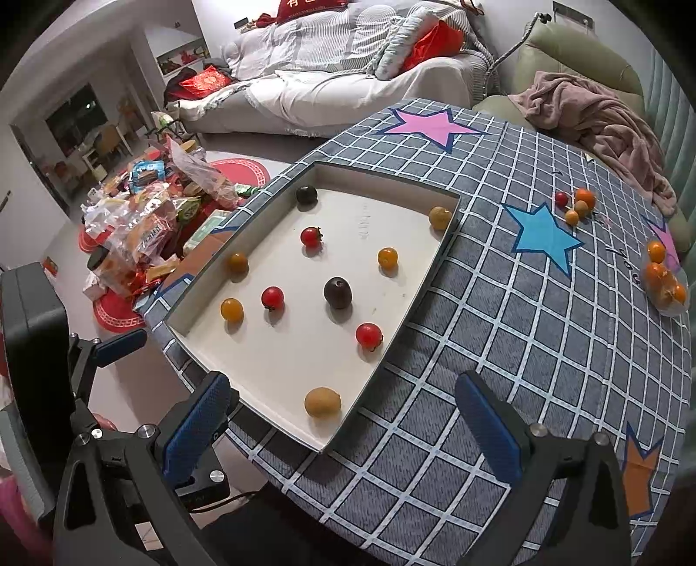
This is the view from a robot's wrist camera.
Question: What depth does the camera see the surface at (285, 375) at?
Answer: It's roughly 0.223 m from the lens.

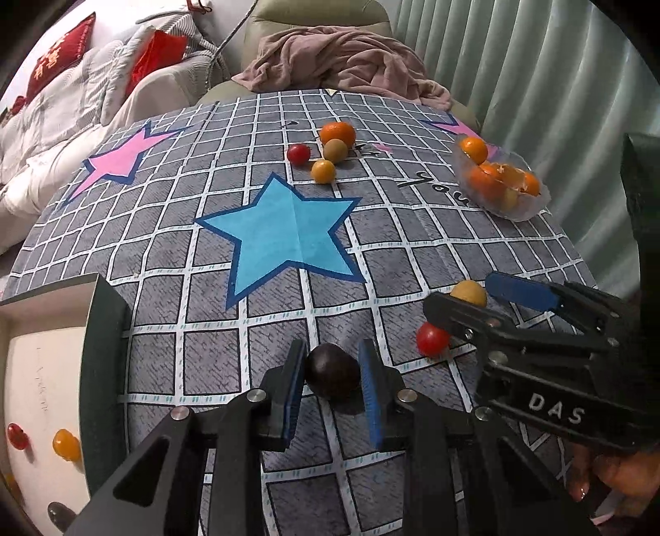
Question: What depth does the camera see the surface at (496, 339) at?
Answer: It's roughly 0.087 m from the lens.

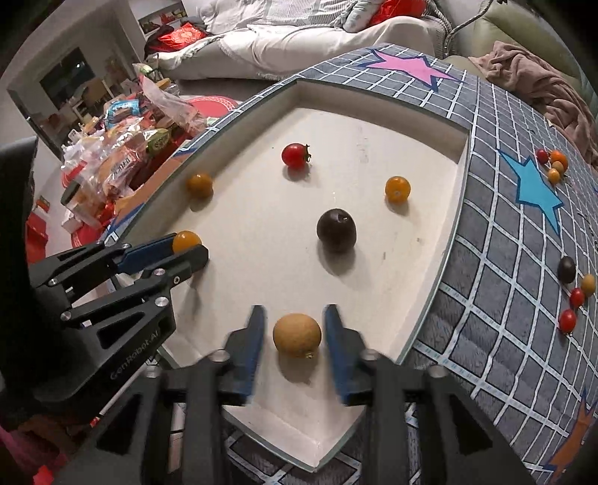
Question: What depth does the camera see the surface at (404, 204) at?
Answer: It's roughly 0.160 m from the lens.

